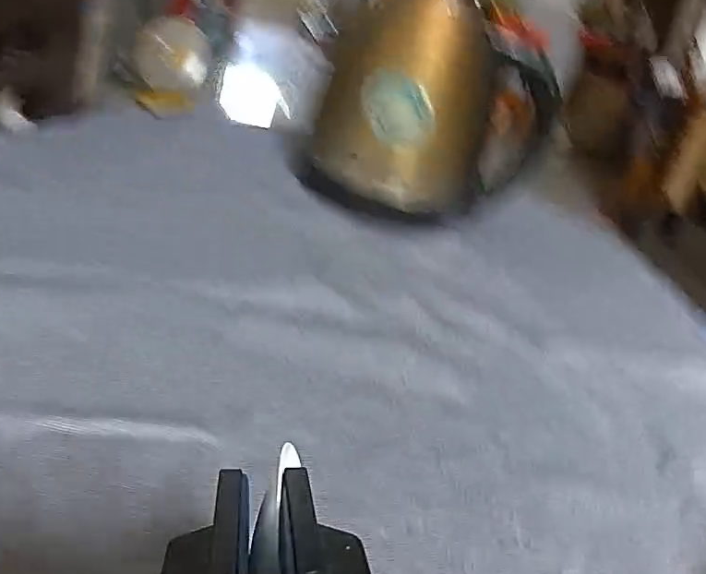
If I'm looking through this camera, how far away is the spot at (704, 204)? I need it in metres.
About 3.028 metres.

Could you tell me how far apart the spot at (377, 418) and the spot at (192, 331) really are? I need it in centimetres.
About 10.9 centimetres.

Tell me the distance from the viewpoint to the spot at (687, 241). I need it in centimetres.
About 277.8 centimetres.

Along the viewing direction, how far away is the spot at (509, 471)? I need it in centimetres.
About 28.4 centimetres.

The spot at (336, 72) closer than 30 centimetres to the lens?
No.

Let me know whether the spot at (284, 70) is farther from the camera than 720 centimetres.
No.

